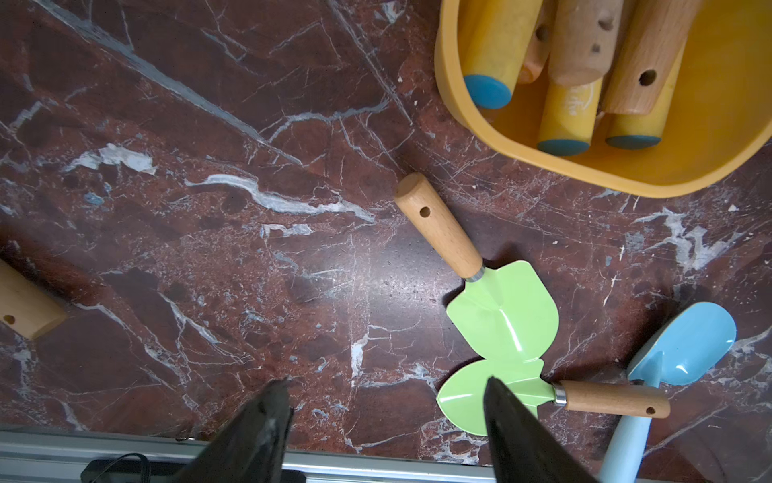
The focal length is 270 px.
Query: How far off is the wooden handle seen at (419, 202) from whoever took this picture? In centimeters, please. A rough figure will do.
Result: 15
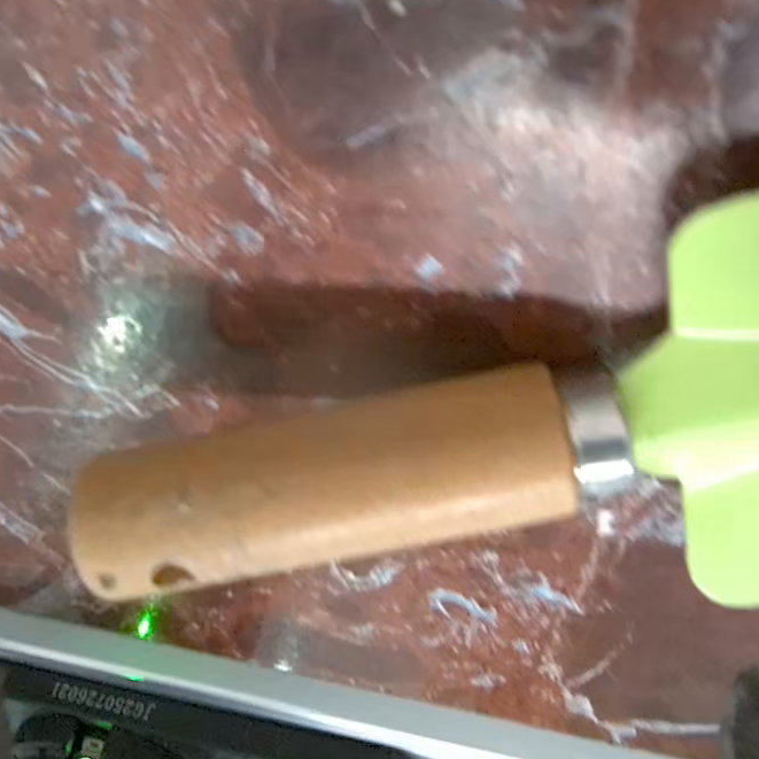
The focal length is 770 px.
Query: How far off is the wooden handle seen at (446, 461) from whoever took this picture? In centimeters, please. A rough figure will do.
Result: 12
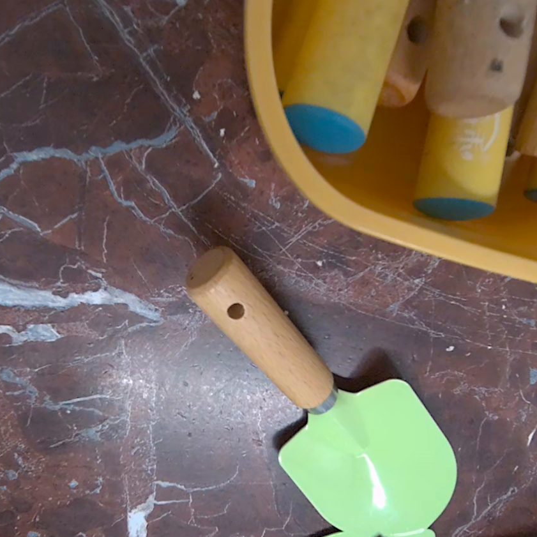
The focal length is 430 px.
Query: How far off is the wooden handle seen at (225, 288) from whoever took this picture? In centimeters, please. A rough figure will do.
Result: 15
